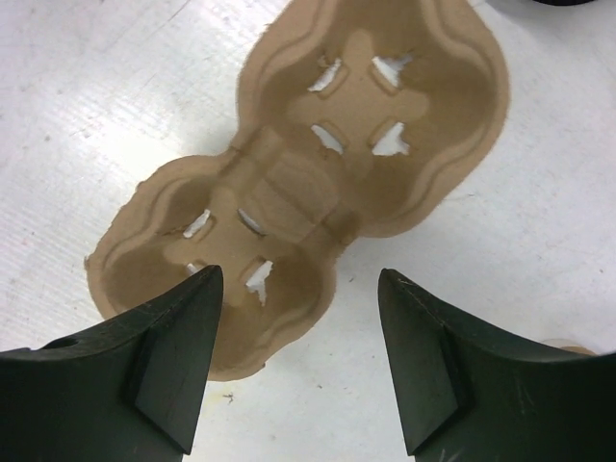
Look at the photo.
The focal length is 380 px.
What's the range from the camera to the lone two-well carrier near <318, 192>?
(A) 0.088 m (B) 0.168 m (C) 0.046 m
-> B
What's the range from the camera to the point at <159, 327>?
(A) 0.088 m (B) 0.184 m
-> A
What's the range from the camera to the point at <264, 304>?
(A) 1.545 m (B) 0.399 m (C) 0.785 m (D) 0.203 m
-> D
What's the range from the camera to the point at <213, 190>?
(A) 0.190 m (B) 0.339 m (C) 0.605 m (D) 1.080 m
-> A
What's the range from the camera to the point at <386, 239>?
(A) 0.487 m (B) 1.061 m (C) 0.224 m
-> C
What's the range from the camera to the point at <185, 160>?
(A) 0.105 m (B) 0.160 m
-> B
